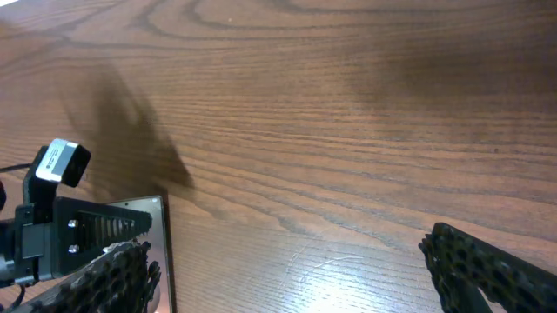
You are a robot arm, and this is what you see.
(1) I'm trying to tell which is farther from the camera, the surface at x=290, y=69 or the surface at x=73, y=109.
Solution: surface at x=73, y=109
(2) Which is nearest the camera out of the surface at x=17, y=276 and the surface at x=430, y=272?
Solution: surface at x=430, y=272
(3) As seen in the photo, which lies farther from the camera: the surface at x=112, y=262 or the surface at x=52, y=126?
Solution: surface at x=52, y=126
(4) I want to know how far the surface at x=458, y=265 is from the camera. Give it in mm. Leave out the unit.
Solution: 74
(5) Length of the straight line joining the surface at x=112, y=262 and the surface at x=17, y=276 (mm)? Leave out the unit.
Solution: 223
